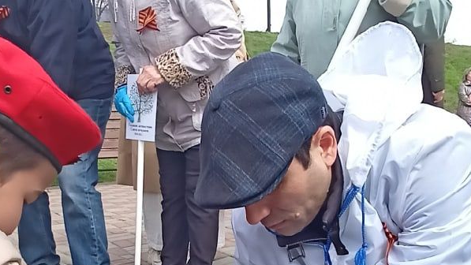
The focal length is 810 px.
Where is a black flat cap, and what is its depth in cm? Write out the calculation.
Pixel: (256, 129)
Opposite edges: (209, 207), (296, 64)
Size in the image = sqrt((296 - 209)^2 + (207 - 64)^2) = 167 px
True size ≈ 23.8 cm
Distance = focal length * true size / size in the image = 810 * 23.8 / 167 = 115.4 cm
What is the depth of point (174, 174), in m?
2.562
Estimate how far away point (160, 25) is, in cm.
238.5
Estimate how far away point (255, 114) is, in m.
1.146
